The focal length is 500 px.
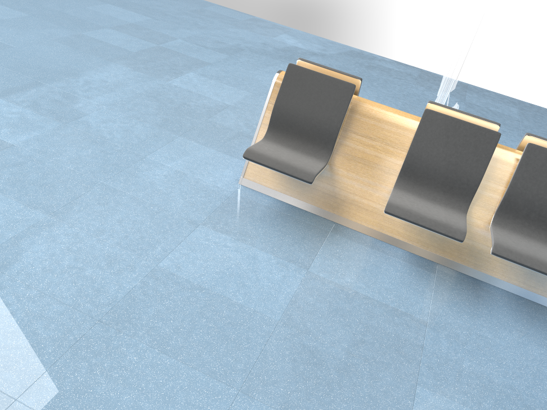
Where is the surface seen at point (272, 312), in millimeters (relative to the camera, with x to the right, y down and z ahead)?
(-8, 569, 2634)

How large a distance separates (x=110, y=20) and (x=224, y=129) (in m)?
3.19

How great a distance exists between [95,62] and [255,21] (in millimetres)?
3809

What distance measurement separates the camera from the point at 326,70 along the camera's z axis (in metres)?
3.53

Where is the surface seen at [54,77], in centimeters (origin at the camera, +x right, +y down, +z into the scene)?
(-202, -117, 457)

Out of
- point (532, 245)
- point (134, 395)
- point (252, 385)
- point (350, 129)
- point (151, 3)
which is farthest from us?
point (151, 3)

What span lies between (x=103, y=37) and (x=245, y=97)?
1992 mm

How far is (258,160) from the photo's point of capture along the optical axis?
10.5ft

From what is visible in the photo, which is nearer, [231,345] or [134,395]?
[134,395]

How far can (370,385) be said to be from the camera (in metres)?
2.37

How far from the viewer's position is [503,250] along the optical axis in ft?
9.52

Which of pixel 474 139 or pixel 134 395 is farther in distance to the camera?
pixel 474 139

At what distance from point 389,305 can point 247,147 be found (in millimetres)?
1931

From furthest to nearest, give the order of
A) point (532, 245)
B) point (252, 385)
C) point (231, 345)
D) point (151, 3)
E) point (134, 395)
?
1. point (151, 3)
2. point (532, 245)
3. point (231, 345)
4. point (252, 385)
5. point (134, 395)

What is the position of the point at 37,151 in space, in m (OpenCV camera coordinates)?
(-1.64, -0.38, 3.46)

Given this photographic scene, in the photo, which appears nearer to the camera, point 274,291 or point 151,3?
point 274,291

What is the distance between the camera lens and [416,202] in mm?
3195

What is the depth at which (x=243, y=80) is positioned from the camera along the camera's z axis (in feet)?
18.5

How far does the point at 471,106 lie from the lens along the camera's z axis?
6759 mm

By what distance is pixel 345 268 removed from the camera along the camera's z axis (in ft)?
10.2

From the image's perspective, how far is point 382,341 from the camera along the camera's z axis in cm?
263

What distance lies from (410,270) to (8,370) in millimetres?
2318

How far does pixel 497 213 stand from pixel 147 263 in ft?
7.19
